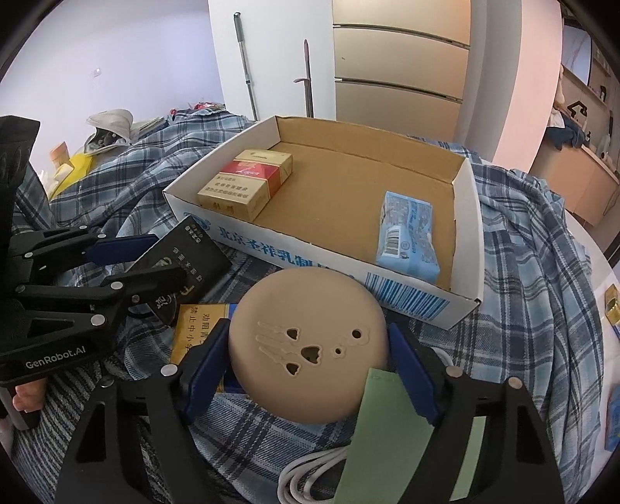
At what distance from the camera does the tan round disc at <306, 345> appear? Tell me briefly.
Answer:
10.3 cm from the camera.
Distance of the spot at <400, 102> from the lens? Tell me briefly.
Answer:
Depth: 74.2 cm.
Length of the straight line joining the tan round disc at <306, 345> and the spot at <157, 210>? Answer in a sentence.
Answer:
The distance is about 22.8 cm.
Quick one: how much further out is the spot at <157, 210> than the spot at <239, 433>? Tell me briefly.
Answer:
Looks like 12.3 cm.
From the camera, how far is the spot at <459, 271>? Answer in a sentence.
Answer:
The depth is 14.1 cm.
